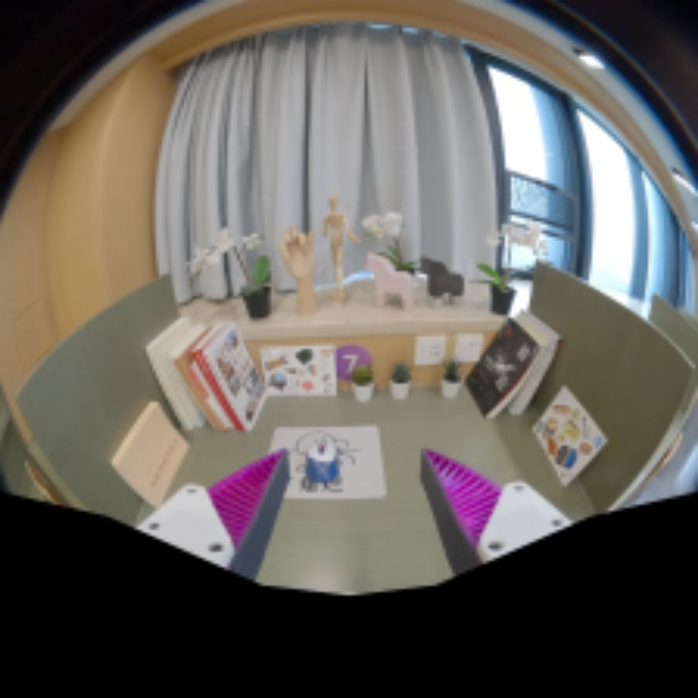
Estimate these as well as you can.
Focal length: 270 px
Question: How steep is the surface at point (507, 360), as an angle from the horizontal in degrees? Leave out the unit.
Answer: 65

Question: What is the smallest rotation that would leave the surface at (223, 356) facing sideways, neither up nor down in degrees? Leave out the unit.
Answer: 14

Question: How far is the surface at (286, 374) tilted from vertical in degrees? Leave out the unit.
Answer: 9

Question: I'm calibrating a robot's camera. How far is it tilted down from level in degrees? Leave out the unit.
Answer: 29

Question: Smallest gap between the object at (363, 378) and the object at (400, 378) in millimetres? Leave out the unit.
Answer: 54

